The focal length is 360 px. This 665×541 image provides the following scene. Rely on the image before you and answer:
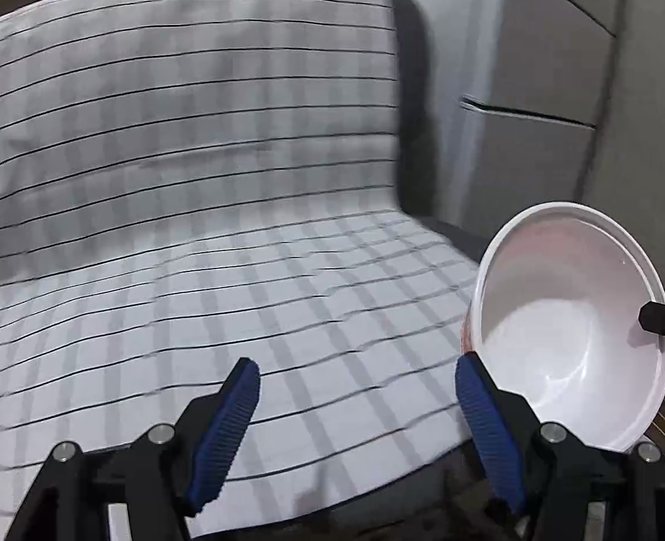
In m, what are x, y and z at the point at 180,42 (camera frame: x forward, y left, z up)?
(0.320, 0.177, 0.256)

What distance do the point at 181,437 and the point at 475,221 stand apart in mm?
665

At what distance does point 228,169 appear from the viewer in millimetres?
413

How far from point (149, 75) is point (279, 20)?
17.1 centimetres

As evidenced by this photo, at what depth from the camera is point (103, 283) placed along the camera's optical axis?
34.4 centimetres

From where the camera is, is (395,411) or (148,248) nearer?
(395,411)

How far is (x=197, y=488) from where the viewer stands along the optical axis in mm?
62

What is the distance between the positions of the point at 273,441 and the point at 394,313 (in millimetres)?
163

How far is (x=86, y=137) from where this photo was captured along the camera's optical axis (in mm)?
306

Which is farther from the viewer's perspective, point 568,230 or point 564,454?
point 568,230

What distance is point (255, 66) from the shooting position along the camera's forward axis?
0.372 m

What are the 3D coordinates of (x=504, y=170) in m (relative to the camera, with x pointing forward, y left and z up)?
(0.602, -0.320, 0.190)

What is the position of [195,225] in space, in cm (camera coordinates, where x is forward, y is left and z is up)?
(42.5, 17.2, 5.6)

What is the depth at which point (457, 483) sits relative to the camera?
0.199m

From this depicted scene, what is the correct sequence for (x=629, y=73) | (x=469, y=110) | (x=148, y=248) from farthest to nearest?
(x=629, y=73)
(x=469, y=110)
(x=148, y=248)

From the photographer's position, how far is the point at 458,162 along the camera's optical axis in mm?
583

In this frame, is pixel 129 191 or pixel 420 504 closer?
pixel 420 504

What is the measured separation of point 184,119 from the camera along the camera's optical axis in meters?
0.361

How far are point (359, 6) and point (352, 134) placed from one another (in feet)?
0.618

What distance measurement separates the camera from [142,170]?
0.362m

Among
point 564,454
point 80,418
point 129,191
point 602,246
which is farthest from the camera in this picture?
point 129,191

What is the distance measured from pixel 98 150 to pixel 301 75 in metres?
0.258

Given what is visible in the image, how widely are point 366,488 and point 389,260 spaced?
0.848 ft
